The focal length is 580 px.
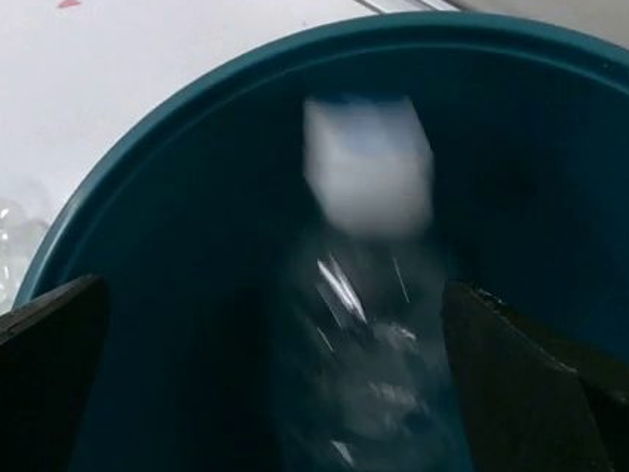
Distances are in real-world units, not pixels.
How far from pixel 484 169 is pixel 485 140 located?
19 millimetres

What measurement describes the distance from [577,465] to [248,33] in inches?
19.70

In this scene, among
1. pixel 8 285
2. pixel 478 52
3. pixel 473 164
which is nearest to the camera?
pixel 478 52

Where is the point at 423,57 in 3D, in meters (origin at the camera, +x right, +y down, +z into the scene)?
(0.037, -0.061, 0.198)

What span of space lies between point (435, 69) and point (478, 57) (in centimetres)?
1.5

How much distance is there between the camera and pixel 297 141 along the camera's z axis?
0.222 meters

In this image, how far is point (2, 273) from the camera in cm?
47.1

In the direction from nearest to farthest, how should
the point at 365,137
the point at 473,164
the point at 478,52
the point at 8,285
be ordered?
the point at 478,52 → the point at 365,137 → the point at 473,164 → the point at 8,285

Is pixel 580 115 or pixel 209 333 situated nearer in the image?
pixel 580 115

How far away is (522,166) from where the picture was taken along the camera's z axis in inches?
9.43

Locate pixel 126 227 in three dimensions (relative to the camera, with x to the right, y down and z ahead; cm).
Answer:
(-6.3, -0.3, 19.5)

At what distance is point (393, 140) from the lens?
222 mm

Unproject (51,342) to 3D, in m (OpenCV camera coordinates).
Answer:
(-0.052, 0.021, 0.115)

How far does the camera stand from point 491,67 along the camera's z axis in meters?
0.200

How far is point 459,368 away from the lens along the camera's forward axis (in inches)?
5.40

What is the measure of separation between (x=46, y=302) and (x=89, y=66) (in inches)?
18.40

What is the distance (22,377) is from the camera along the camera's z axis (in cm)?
10.3

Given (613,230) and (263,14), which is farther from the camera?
(263,14)

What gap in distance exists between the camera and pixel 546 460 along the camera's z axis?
0.090m

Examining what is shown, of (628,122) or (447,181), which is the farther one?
(447,181)

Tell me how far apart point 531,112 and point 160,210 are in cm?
13.9

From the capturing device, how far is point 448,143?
235 millimetres
